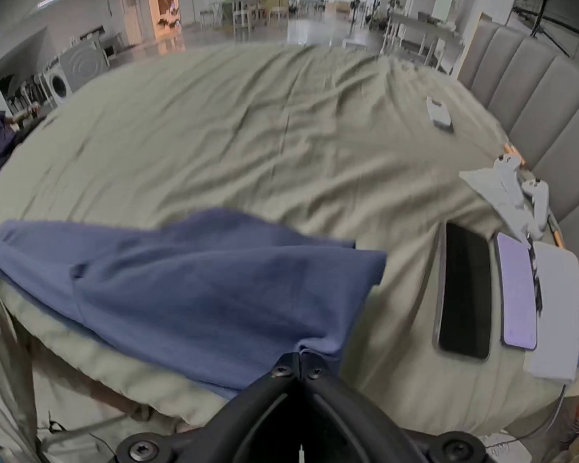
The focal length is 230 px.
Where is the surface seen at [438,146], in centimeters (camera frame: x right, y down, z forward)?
(26.2, -16.1, 33.9)

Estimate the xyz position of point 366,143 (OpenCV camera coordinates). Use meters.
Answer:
(0.115, -0.136, 0.323)

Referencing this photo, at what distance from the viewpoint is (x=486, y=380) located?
0.478 ft

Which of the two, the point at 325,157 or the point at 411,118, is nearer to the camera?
the point at 325,157

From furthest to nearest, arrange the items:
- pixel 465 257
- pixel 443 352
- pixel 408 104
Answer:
pixel 408 104 > pixel 465 257 > pixel 443 352

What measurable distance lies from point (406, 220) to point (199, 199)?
9.64 inches

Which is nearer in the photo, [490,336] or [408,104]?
[490,336]

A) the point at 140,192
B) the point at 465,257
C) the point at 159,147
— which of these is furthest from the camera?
the point at 159,147

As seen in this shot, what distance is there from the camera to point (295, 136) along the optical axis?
1.069 ft

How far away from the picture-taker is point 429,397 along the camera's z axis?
5.79 inches

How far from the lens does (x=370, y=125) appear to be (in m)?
0.355

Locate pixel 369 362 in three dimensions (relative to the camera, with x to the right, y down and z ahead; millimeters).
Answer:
(69, 113, 168)

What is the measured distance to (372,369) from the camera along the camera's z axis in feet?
0.541

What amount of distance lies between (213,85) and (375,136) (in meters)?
0.385

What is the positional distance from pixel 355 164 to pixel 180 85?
50.4cm

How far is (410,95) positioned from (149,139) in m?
0.583

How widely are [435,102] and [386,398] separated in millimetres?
625

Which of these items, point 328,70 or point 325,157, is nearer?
point 325,157

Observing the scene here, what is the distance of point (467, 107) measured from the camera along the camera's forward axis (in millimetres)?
480

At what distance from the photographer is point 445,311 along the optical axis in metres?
0.185

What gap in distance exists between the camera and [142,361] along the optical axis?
15.3cm

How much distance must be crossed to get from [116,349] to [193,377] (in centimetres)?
8.8

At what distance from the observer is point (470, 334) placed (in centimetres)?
17.0
